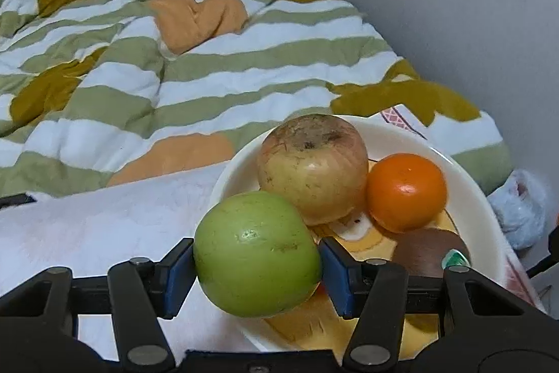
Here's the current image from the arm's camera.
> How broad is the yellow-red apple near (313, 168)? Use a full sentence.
To fit around the yellow-red apple near (313, 168), the fingers should spread 6.8cm.
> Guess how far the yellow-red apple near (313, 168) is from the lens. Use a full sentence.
The estimated depth of the yellow-red apple near (313, 168) from the camera is 21.6cm.
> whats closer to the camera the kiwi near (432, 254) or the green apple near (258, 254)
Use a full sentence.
Between the green apple near (258, 254) and the kiwi near (432, 254), the nearer to the camera turns out to be the green apple.
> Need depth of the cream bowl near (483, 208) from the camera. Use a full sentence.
In camera coordinates, the cream bowl near (483, 208) has a depth of 23.9cm.
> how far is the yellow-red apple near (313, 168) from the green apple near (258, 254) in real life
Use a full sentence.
The distance from the green apple near (258, 254) to the yellow-red apple near (313, 168) is 10.0cm.
